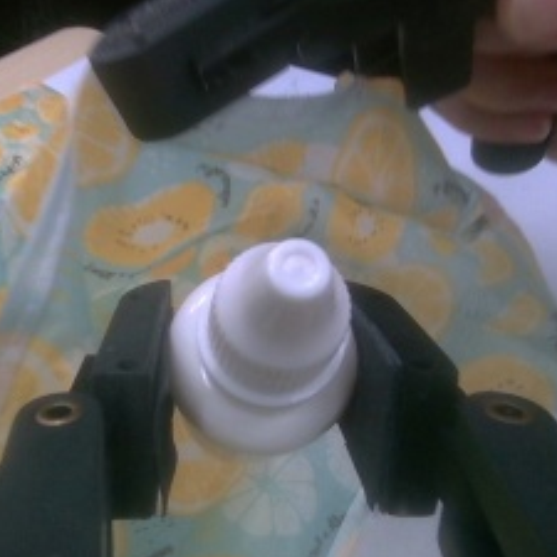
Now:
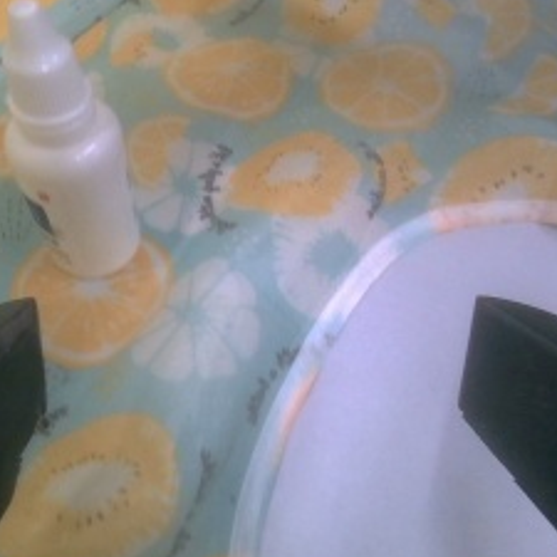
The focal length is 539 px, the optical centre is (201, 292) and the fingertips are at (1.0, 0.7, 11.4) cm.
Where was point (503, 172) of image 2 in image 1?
[492, 382]
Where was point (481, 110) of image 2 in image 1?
[476, 326]
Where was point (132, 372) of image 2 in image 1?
[224, 525]
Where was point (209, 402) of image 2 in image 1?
[283, 554]
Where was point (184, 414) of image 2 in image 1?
out of view
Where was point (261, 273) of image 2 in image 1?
[317, 457]
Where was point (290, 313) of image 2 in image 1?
[338, 488]
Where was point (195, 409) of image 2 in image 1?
out of view
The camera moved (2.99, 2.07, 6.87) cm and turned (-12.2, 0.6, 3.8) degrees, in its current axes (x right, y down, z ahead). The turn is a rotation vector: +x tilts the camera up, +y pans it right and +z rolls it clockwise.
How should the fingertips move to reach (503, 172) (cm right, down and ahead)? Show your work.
In image 1: (492, 382)
Lens distortion: small
Corrected for the turn = (492, 382) rotated by (12.2, -0.6, -3.8) degrees = (484, 247)
Disparity in y = 247 - 172 = 75 px
Pixels from centre = 247 - 292 = -45 px
Depth = (focal length · move down - pixels from centre · move ahead) / disparity = (539 · 2.07 - (-45) · 6.87) / 75 = (1115.73 - (-309.15)) / 75 = 1424.88 / 75 = 19.0 cm
Right of the camera = (x - centre x) · depth / focal length = (503 - 201) · 19.0 / 539 = 10.6 cm
Down from the camera = (y - centre y) · depth / focal length = (172 - 292) · 19.0 / 539 = -4.2 cm
Offset = (right, down, depth) - fingertips = (10.6, -4.2, 19.0) - (1.0, 0.7, 11.4) = (9.6, -4.9, 7.6) cm
Between the fingers? no
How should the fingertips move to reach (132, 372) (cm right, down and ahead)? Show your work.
In image 1: (224, 525)
Lens distortion: small
Corrected for the turn = (224, 525) rotated by (12.2, -0.6, -3.8) degrees = (228, 397)
Disparity in x = 228 - 132 = 96 px
Pixels from centre = 228 - 201 = 27 px
Depth = (focal length · move right - pixels from centre · move ahead) / disparity = (539 · 2.99 - 27 · 6.87) / 96 = (1611.61 - 185.49) / 96 = 1426.12 / 96 = 14.9 cm
Right of the camera = (x - centre x) · depth / focal length = (132 - 201) · 14.9 / 539 = -1.9 cm
Down from the camera = (y - centre y) · depth / focal length = (372 - 292) · 14.9 / 539 = 2.2 cm
Offset = (right, down, depth) - fingertips = (-1.9, 2.2, 14.9) - (1.0, 0.7, 11.4) = (-2.9, 1.5, 3.5) cm
Between the fingers? no
